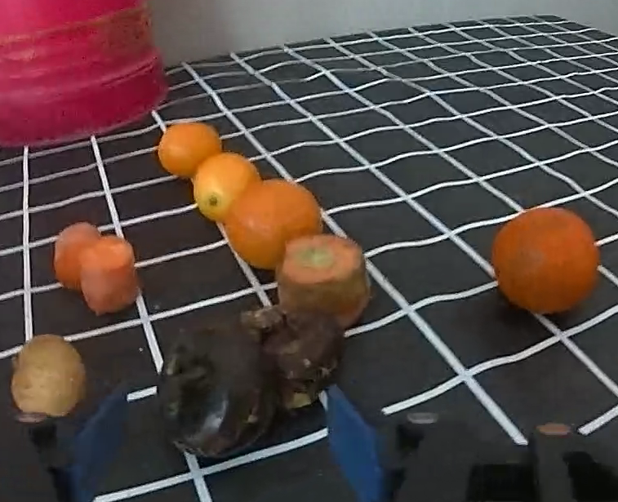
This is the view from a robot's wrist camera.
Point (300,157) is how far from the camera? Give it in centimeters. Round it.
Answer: Around 34 cm.
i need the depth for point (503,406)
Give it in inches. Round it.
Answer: Around 7 in.
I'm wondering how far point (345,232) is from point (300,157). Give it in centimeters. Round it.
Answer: Around 8 cm.
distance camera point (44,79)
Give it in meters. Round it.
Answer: Around 0.35 m.
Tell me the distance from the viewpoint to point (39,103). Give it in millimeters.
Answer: Around 357 mm.
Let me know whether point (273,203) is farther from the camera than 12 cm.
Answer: Yep.
